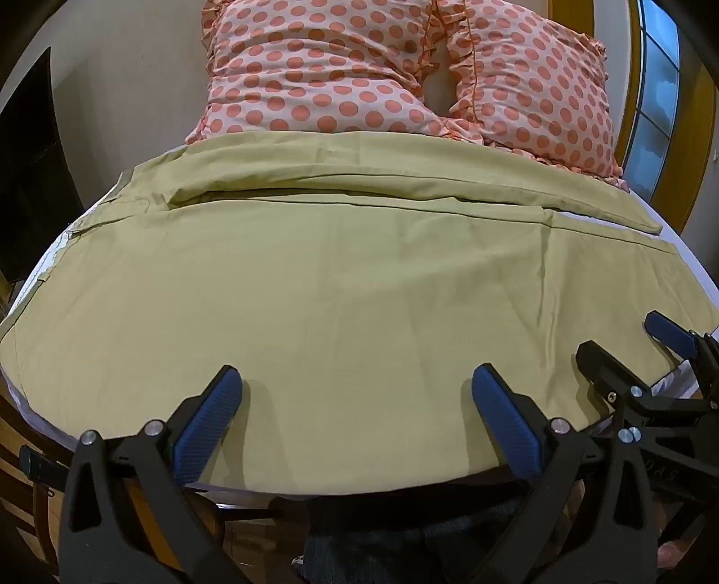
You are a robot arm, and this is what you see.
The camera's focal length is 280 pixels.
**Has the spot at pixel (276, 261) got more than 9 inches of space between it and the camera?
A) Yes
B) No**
B

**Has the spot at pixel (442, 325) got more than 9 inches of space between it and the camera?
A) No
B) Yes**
A

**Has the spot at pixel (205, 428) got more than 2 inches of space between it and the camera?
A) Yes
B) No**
A

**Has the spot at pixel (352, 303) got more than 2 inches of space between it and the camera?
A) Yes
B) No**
A

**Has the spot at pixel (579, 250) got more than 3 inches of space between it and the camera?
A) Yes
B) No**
A

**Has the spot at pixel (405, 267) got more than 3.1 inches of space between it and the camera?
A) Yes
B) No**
A

